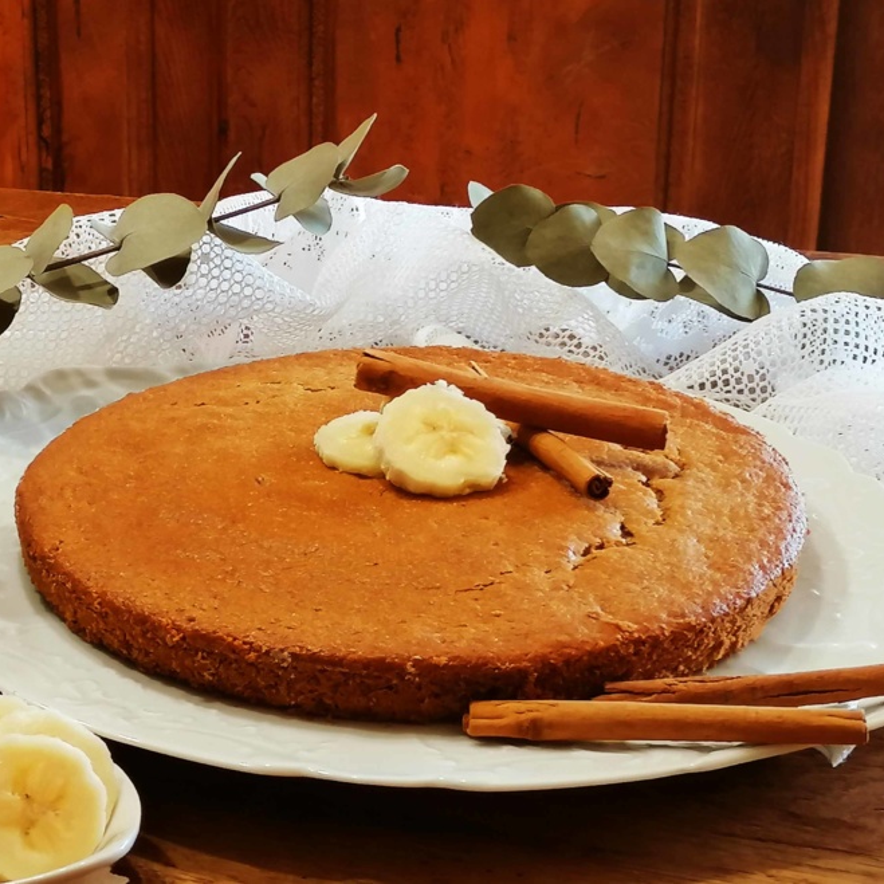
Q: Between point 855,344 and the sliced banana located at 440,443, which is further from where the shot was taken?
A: point 855,344
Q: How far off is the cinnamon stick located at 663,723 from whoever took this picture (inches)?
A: 25.8
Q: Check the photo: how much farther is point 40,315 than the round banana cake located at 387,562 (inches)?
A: 9.5
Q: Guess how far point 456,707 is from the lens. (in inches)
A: 26.7
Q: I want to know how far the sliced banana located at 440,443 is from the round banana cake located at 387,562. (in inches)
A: 2.3
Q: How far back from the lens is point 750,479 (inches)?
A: 30.7
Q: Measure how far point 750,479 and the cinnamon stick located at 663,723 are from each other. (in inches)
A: 5.8
